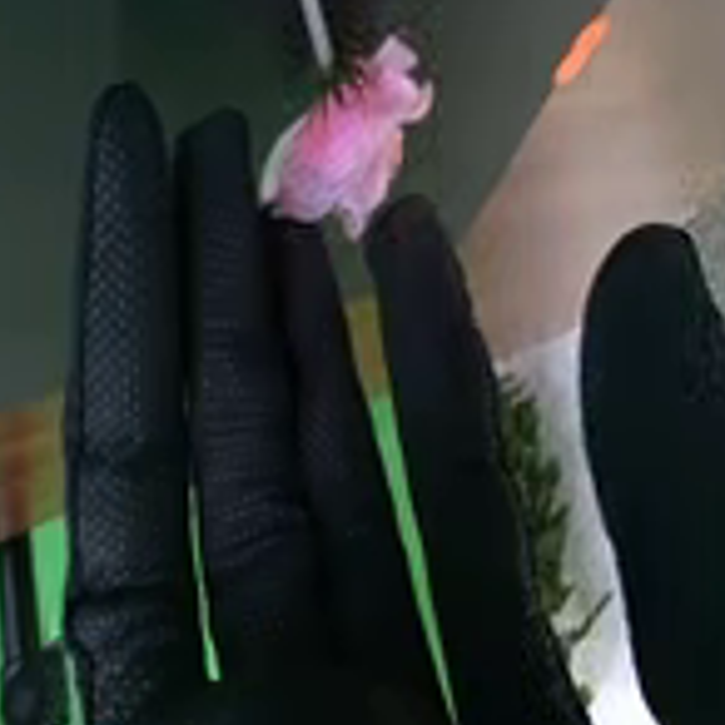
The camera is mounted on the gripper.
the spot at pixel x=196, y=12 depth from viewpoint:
140 millimetres
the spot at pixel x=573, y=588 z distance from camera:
2948 millimetres
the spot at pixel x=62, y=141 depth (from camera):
152 millimetres
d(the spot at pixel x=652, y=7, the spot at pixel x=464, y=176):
79 millimetres
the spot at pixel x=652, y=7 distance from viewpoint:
211 millimetres
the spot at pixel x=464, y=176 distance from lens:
247 millimetres
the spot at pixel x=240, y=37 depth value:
150 millimetres
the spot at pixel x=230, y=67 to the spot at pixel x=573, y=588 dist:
3109 millimetres
